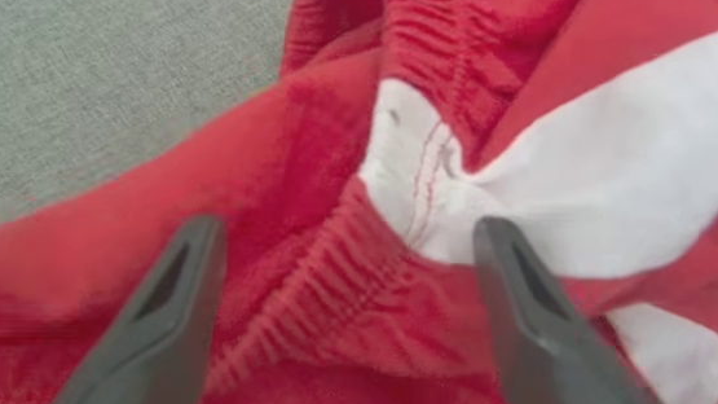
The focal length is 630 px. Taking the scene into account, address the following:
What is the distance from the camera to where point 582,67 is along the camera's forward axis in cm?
11.5

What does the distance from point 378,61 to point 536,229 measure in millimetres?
44

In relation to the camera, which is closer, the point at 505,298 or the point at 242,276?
the point at 505,298

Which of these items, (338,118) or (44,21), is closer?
(338,118)

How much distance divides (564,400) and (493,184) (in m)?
0.047

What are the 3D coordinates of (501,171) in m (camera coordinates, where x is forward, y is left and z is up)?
(0.113, -0.025, 0.005)

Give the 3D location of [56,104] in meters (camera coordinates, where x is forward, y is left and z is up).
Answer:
(0.171, 0.085, 0.028)

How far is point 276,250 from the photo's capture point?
0.392ft

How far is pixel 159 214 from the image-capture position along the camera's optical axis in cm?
11.3

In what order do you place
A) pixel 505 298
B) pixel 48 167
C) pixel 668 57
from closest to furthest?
pixel 505 298 → pixel 668 57 → pixel 48 167

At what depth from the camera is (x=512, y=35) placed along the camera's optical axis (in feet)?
0.419

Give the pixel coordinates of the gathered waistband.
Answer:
[287,306]

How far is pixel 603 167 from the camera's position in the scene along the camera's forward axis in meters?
0.107

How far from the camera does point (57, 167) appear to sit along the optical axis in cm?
16.1

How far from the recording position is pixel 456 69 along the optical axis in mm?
119

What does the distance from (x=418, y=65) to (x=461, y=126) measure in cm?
1.4

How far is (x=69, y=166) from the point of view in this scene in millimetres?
161

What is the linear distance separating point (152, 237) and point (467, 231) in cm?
5.7
